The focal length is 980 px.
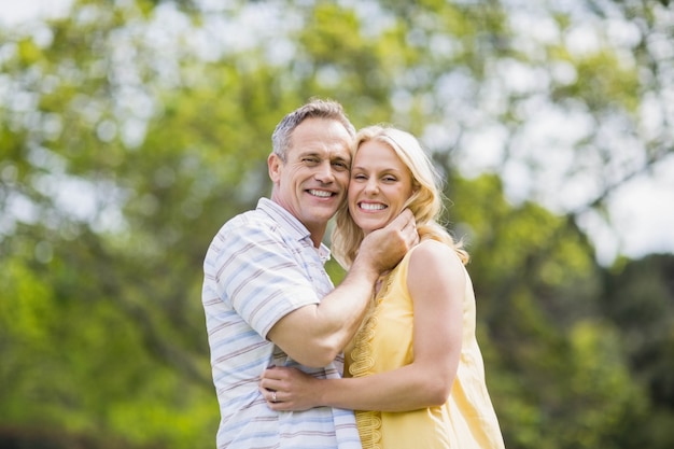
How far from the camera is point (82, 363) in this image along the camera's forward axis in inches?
808

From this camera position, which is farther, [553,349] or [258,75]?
[553,349]

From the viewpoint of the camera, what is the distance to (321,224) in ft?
12.4

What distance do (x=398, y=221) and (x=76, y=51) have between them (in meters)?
12.4

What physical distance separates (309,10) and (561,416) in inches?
348

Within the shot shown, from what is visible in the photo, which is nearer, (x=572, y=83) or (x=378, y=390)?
(x=378, y=390)

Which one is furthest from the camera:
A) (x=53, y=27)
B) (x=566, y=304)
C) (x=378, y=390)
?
(x=566, y=304)

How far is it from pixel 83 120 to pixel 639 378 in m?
12.7

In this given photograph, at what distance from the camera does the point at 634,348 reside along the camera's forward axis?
2266 cm

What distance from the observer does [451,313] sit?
129 inches

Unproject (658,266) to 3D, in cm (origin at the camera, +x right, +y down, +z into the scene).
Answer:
(908, 119, 2777)

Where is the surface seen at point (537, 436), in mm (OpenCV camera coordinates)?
(3219, 3400, 15750)

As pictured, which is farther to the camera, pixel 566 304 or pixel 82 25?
pixel 566 304

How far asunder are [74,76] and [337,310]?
502 inches

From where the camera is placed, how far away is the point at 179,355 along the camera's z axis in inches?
673

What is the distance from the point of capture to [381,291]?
3.51m

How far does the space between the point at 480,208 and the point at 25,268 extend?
7.99 metres

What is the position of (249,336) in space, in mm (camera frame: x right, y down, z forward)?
(-302, 385, 3383)

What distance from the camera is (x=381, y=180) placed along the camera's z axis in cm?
367

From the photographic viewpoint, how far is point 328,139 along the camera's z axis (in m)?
3.73

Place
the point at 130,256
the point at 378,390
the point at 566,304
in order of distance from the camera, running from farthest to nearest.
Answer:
the point at 566,304 > the point at 130,256 > the point at 378,390

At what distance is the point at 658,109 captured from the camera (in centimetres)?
1452

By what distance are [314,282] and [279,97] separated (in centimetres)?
1287
